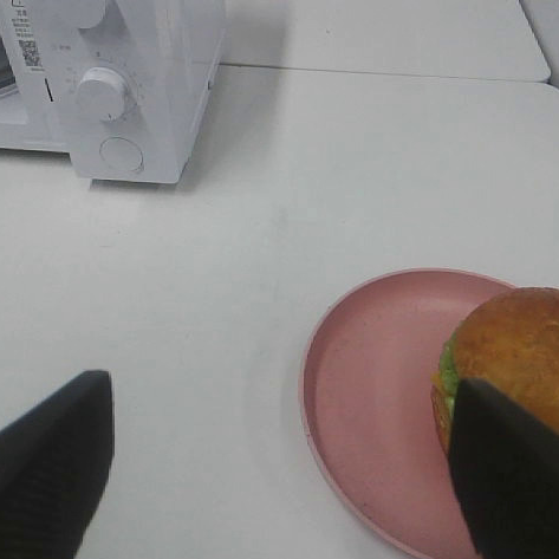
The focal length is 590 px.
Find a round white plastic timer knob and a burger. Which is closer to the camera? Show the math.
Round white plastic timer knob: pixel (103, 93), depth: about 43.9 cm
Burger: pixel (541, 343), depth: about 31.5 cm
Comparison: 31.5 < 43.9
Closer: burger
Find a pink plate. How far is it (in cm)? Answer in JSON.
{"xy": [371, 363], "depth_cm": 41.6}
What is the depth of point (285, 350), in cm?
42.4
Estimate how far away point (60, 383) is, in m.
0.401
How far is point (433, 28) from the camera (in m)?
0.757
